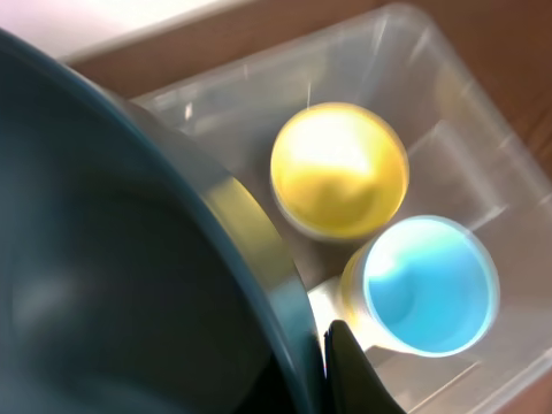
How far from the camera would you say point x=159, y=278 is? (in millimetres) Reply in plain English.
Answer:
Point x=159, y=278 is at a depth of 141 mm.
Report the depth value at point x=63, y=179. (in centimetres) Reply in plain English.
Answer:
The depth of point x=63, y=179 is 13.8 cm.
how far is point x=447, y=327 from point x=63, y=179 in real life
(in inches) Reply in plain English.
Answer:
The distance from point x=63, y=179 to point x=447, y=327 is 8.8 in.
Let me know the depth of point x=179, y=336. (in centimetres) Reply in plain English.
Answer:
From where the picture was taken, point x=179, y=336 is about 14.1 cm away.
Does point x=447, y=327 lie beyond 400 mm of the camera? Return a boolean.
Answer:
false
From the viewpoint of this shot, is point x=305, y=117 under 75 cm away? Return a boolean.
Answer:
true
